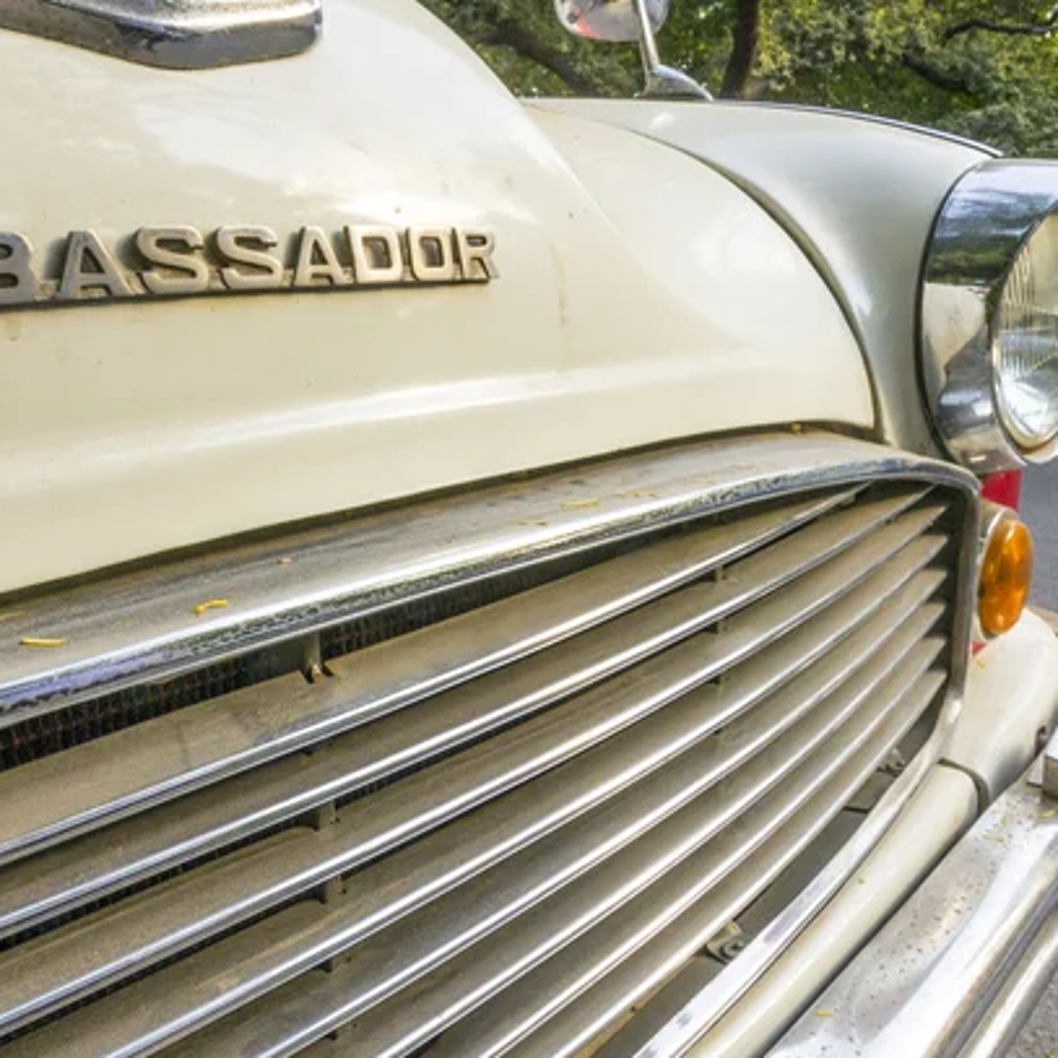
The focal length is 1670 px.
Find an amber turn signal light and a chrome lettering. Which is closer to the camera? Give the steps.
Amber turn signal light: at (1004, 573), depth ≈ 103.0 cm
Chrome lettering: at (94, 266), depth ≈ 66.0 cm
Compare the depths: 66.0 < 103.0
Closer: chrome lettering
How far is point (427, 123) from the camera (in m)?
0.787
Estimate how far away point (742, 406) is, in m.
0.864
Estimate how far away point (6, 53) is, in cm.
67.5
